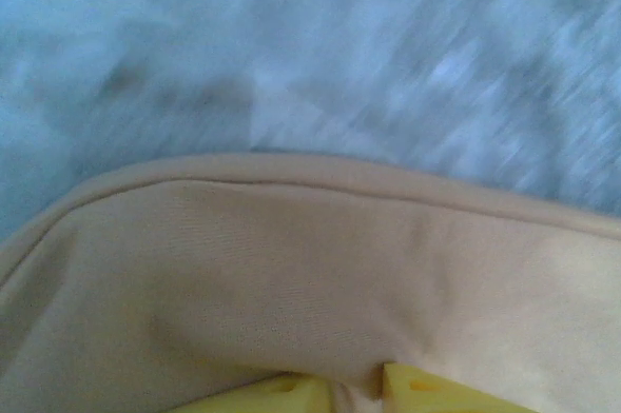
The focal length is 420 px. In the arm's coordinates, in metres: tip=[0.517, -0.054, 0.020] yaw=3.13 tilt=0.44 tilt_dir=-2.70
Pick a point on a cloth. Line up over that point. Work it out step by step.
Cloth: pixel (183, 280)
Where the gripper would land: (348, 386)
Offset right in the picture: about -0.031 m
Offset up in the picture: about 0.033 m
Picture right, in the arm's axes = (cos(yaw), sin(yaw)) = (cos(3.13), sin(3.13)) = (-1.000, 0.012)
Picture up, in the arm's axes = (-sin(yaw), cos(yaw)) = (-0.012, -1.000)
Move = offset right * picture right + offset up * picture up = -0.031 * (-1.000, 0.012) + 0.033 * (-0.012, -1.000) = (0.031, -0.033) m
Target = tip + move = (0.517, -0.054) + (0.031, -0.033) = (0.548, -0.087) m
Distance to move = sqrt(0.031^2 + (-0.033)^2) = 0.045 m
Already lined up (within 0.02 m)? 0.045 >= 0.02, so no
